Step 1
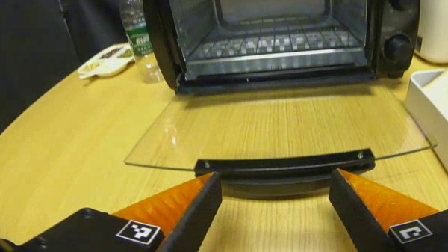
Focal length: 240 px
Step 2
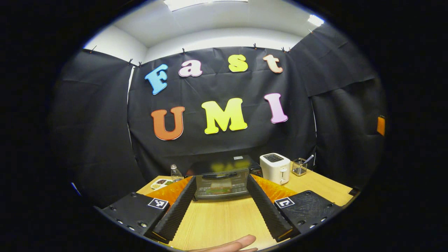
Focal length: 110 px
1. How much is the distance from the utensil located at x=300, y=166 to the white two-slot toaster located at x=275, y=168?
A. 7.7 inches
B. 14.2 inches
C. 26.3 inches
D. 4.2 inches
A
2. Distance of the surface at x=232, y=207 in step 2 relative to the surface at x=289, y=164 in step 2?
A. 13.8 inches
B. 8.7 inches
A
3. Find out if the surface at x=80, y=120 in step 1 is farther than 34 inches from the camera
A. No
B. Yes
A
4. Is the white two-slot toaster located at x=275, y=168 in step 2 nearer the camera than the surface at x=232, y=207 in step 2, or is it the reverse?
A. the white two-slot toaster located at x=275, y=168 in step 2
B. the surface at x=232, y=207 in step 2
B
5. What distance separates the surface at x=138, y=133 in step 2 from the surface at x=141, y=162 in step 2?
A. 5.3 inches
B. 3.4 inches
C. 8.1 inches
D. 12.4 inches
D
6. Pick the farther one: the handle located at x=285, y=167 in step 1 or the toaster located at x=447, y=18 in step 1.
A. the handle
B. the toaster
B
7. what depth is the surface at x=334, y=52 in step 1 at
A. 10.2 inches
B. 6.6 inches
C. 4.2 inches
A
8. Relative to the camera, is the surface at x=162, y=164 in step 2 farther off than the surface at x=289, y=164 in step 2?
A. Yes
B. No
A
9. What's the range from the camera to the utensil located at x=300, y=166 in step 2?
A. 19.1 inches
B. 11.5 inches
A
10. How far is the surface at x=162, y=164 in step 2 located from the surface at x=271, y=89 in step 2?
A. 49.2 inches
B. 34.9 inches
A
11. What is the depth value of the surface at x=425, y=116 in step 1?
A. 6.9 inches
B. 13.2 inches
A
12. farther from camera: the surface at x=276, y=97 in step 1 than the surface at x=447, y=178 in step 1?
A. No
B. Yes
B
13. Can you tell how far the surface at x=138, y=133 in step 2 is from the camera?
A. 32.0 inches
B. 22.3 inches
A
